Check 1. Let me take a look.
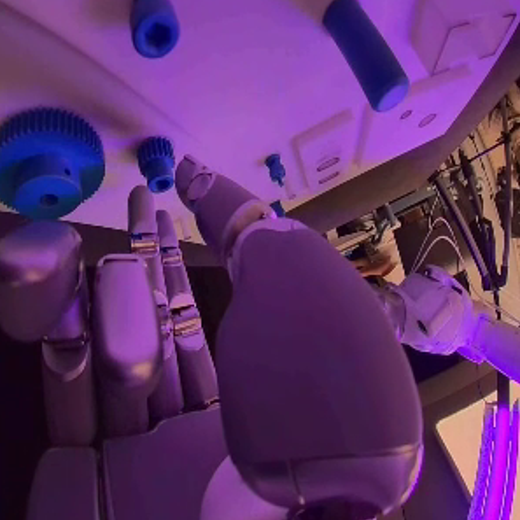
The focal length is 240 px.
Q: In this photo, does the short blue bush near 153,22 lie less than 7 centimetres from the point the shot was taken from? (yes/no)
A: Yes
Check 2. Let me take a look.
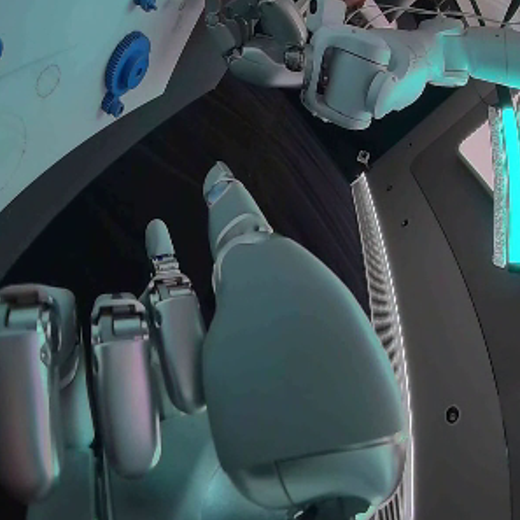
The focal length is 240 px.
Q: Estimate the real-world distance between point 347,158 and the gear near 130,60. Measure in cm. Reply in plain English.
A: Estimated: 273.9 centimetres.
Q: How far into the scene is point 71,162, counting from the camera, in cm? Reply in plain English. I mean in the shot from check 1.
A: It's about 8.2 centimetres away.
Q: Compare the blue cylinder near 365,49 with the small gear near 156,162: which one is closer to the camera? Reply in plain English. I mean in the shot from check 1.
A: The blue cylinder is in front.
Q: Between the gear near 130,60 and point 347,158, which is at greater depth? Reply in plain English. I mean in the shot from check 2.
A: Point 347,158 is the farther one.
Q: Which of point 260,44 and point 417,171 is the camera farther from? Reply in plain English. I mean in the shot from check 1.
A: It's point 417,171.
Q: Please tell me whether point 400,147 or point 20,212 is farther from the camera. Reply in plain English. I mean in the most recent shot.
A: Farther: point 400,147
